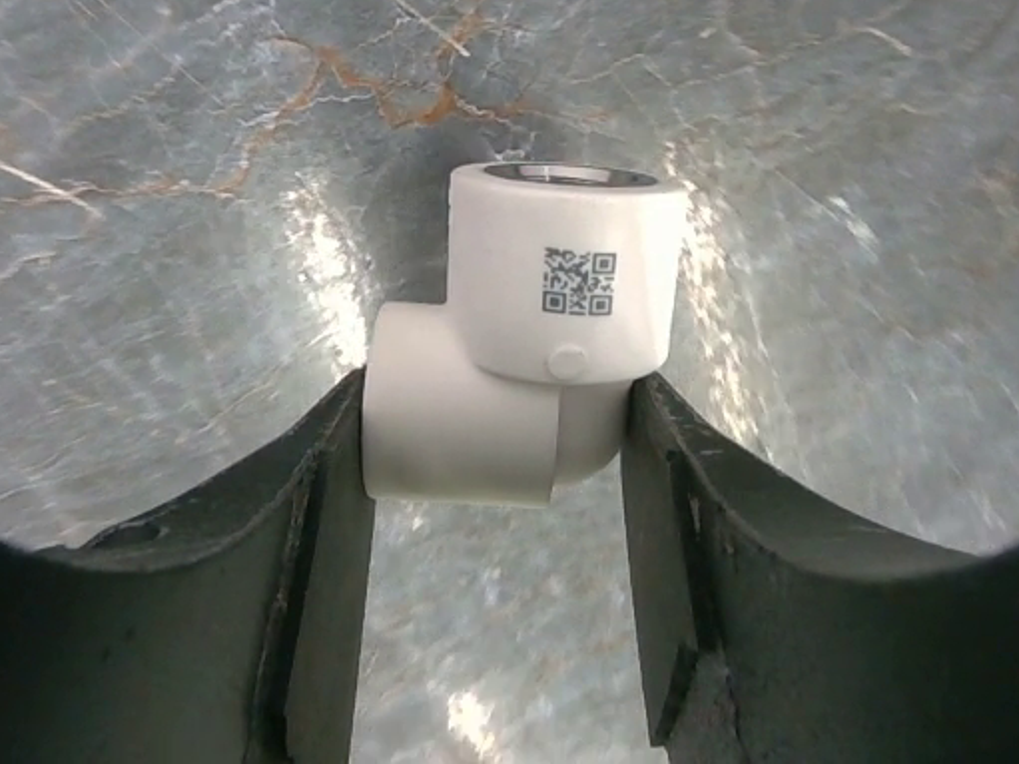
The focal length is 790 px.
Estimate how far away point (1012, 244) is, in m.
0.181
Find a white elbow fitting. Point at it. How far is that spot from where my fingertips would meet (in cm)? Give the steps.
Where the fingertips would meet: pixel (505, 385), depth ≈ 14.9 cm
White elbow fitting: pixel (495, 385), depth ≈ 11.9 cm
Forward = object depth − fingertip depth = 11.9 − 14.9 = -3.0 cm
Right of the fingertips ≈ -0.1 cm
Down from the fingertips ≈ -0.4 cm
Distance = √(forward² + right² + down²) = √((-3.0)² + (-0.1)² + (-0.4)²) = 3.0 cm
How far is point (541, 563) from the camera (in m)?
0.195
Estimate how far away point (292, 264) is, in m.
0.176
